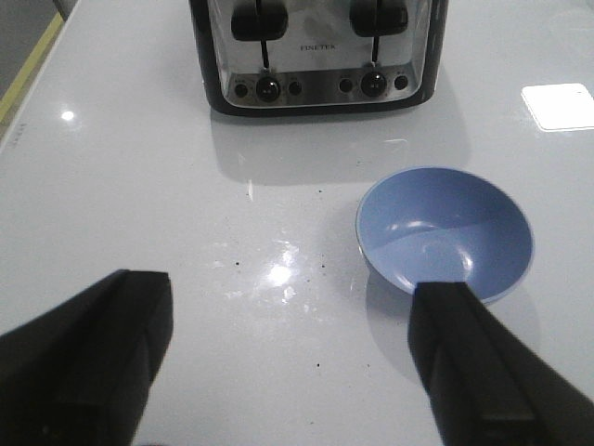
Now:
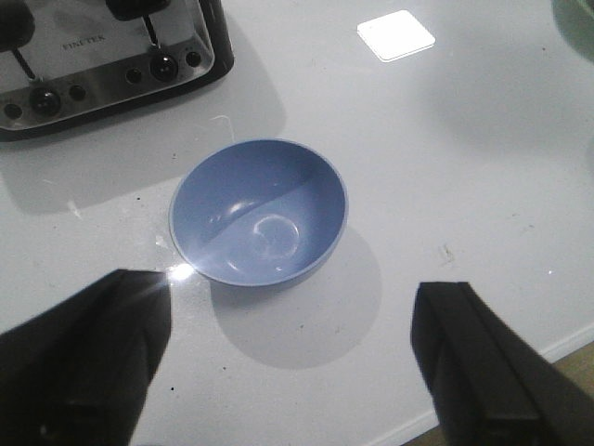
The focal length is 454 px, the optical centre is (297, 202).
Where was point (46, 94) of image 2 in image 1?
[272, 83]
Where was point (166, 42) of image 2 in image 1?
[383, 62]
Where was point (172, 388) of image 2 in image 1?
[317, 365]
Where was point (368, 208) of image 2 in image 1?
[543, 267]
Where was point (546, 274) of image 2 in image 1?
out of view
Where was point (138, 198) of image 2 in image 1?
[320, 191]
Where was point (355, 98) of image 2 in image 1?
[550, 155]
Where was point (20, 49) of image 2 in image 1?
[268, 42]
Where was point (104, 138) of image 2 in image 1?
[301, 132]
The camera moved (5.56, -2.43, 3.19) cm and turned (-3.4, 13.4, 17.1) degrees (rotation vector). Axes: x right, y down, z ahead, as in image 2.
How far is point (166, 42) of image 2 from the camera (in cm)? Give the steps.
Match in image 1: (383, 62)
Lens distortion: small
Corrected for the turn = (383, 62) rotated by (3.4, -13.4, -17.1) degrees = (228, 29)
Parallax in x = 228 - 166 = 62 px
Pixels from centre = 228 - 297 = -69 px
Depth = (focal length × move right - pixels from centre × move ahead) / parallax = (454 × 5.56 - (-69) × 3.19) / 62 = (2524.24 - (-220.11)) / 62 = 2744.35 / 62 = 44.3 cm
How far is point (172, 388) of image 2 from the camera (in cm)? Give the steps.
Match in image 1: (317, 365)
Lens distortion: small
Corrected for the turn = (317, 365) rotated by (3.4, -13.4, -17.1) degrees = (255, 339)
Parallax in x = 255 - 172 = 83 px
Pixels from centre = 255 - 297 = -42 px
Depth = (focal length × move right - pixels from centre × move ahead) / parallax = (454 × 5.56 - (-42) × 3.19) / 83 = (2524.24 - (-133.98)) / 83 = 2658.22 / 83 = 32.0 cm
